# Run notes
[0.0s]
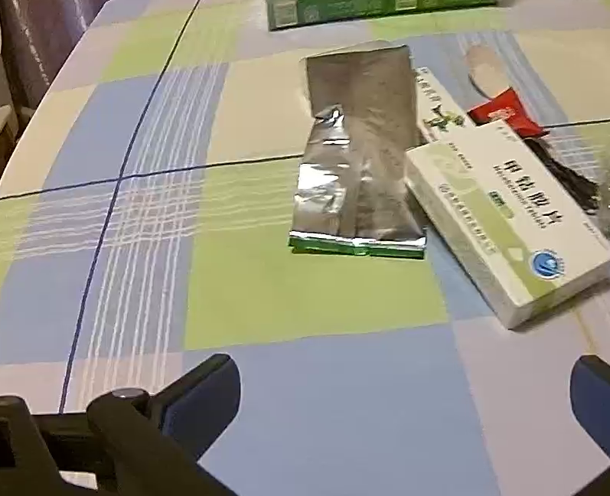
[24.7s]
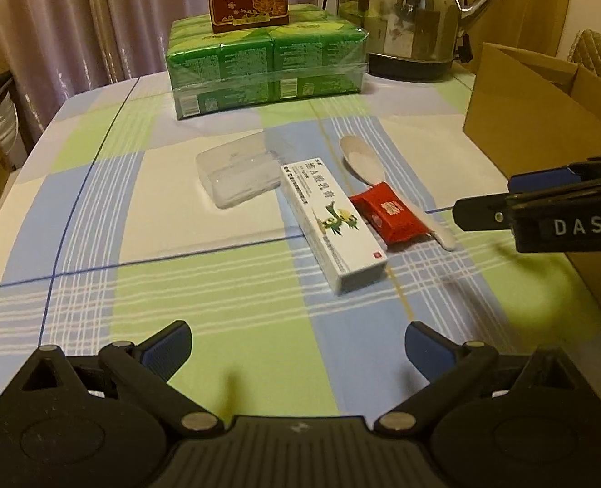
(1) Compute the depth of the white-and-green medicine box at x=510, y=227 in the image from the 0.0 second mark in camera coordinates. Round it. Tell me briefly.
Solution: It's about 0.29 m away.
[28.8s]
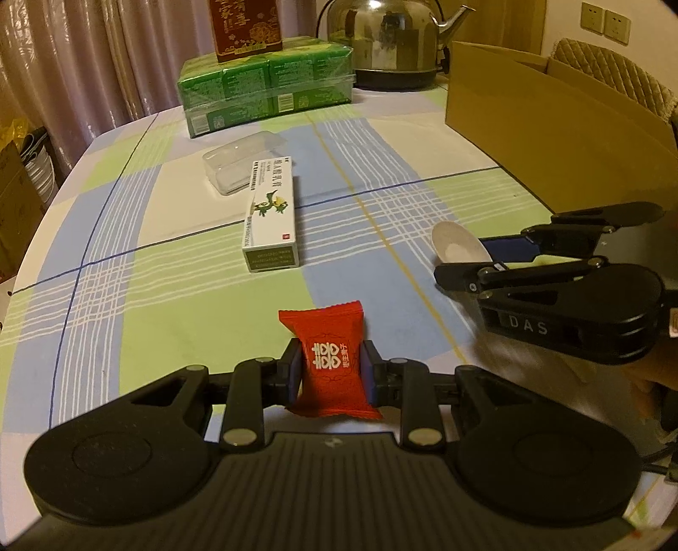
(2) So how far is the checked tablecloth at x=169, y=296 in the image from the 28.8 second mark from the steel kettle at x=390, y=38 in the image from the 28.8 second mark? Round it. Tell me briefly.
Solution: ~0.54 m
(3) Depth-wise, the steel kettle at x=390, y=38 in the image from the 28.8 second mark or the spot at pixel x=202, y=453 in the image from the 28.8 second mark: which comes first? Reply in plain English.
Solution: The spot at pixel x=202, y=453 in the image from the 28.8 second mark, by the look of it.
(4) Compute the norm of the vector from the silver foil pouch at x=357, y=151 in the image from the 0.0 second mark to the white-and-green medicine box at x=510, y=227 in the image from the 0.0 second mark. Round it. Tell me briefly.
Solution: Close to 0.11 m.
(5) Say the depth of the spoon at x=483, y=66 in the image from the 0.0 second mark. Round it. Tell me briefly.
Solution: I'd say 0.46 m.
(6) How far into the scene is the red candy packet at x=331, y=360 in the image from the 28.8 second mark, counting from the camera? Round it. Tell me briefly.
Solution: About 0.14 m.
